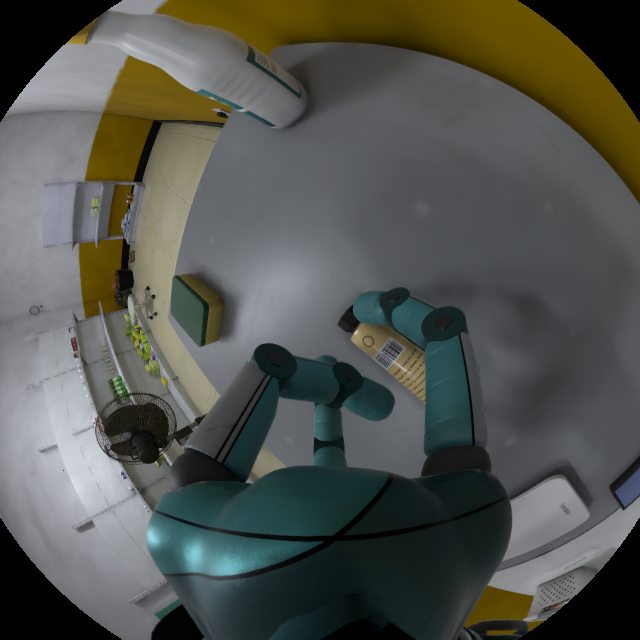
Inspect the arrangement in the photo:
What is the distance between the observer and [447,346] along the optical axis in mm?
67

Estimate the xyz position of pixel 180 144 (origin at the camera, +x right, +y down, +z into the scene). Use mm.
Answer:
(-1469, -1849, 1552)

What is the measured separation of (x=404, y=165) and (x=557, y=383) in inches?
8.01

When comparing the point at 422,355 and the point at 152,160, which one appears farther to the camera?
the point at 152,160

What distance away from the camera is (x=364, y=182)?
0.148m

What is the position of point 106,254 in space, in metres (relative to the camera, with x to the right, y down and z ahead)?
(-3.525, -1.082, 2.444)

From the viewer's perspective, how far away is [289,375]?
0.272 feet

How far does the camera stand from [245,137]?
0.193 meters

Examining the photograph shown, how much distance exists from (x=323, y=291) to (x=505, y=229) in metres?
0.150

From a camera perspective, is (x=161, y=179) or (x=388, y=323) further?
(x=161, y=179)

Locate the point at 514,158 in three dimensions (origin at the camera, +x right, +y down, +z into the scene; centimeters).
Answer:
(13.5, -11.2, 8.6)

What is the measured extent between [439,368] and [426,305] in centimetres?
3.5

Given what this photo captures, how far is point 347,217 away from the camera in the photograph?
0.533 ft

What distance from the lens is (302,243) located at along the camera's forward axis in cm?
18.8

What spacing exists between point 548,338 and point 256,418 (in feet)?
0.612

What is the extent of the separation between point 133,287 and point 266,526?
429.5 cm

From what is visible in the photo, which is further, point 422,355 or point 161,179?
point 161,179

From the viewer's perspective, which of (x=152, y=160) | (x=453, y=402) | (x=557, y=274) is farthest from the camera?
(x=152, y=160)

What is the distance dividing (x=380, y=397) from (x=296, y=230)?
0.502ft

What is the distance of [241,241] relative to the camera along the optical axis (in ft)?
0.737

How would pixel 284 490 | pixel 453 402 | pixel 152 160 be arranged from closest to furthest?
pixel 284 490
pixel 453 402
pixel 152 160

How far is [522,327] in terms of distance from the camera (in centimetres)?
11.3

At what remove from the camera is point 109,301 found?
283.9 cm
